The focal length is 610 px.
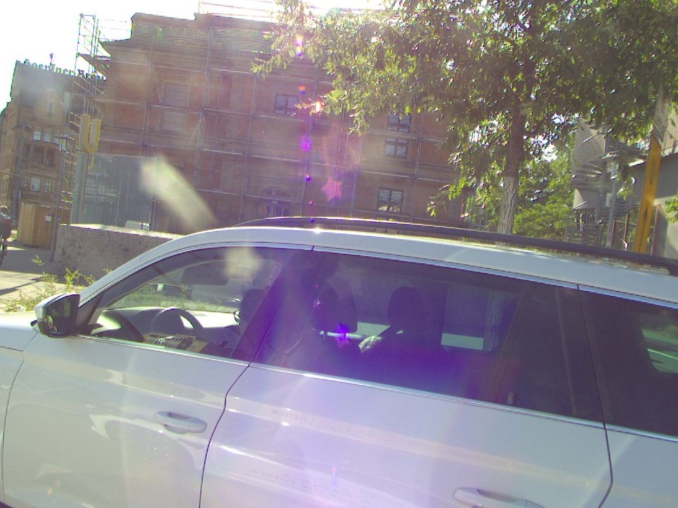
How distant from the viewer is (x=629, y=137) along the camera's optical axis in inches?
176

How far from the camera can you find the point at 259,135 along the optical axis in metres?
31.4

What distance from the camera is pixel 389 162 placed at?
33.4 metres

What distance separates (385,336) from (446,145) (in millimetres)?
2281

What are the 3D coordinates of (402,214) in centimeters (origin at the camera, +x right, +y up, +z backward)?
(330, 201, -3227)

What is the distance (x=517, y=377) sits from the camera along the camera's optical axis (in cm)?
305

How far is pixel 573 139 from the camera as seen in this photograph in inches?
203

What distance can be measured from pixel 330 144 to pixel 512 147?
28141 millimetres

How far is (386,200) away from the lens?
3864 centimetres

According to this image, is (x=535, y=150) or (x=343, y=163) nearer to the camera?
(x=535, y=150)

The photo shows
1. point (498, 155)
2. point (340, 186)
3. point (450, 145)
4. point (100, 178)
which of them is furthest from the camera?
point (340, 186)

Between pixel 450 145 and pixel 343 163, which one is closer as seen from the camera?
pixel 450 145

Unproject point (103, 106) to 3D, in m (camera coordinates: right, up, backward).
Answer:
(-13.21, 7.96, -33.95)

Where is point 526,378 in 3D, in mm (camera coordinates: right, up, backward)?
(911, -587, -3017)

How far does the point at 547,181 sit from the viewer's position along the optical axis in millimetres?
5421

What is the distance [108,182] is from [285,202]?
32.7 ft

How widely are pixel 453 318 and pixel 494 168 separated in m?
3.47

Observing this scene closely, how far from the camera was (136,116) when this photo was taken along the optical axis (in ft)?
109

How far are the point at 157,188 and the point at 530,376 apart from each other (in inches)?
903

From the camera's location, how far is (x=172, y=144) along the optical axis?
33.2m

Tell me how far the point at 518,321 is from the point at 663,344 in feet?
1.24

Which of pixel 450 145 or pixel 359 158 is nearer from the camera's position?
pixel 450 145

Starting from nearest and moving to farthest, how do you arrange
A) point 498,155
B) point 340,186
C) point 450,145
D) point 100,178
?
point 450,145, point 498,155, point 100,178, point 340,186
